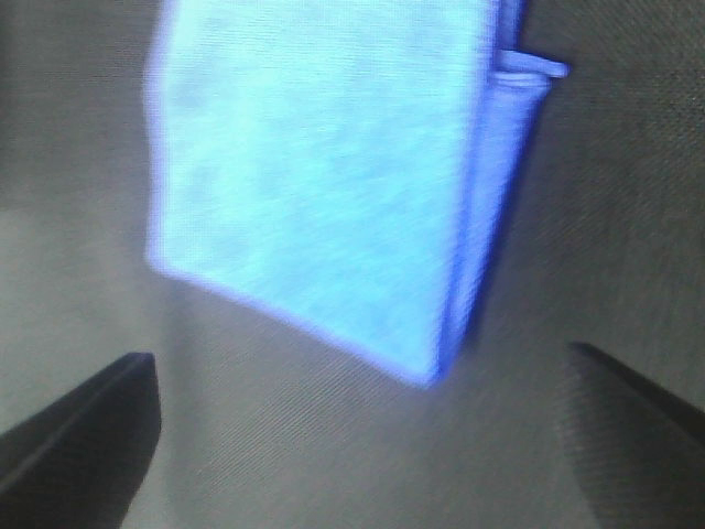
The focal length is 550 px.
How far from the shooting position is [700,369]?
19.3 cm

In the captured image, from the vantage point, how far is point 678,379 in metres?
0.196

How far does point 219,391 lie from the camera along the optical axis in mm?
306

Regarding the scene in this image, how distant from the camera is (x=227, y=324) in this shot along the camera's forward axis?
29.5 centimetres

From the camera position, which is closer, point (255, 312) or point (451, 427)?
point (451, 427)

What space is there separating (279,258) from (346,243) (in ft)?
0.125

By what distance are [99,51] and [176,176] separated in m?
0.087

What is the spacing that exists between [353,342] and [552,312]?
8.4cm

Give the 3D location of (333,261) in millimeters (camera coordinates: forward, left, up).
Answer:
(236, 8, -7)

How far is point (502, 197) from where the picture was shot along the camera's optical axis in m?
0.212

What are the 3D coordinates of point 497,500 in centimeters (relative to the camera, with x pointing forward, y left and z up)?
(23.7, -6.2, -10.9)

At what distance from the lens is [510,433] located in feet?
0.752

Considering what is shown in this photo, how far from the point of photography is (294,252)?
0.247 m

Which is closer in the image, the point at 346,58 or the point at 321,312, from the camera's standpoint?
the point at 346,58

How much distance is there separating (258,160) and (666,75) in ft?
0.531

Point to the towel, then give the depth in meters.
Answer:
(321, 175), 0.234 meters

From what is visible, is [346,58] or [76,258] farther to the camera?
[76,258]

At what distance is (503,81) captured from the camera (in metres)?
0.199
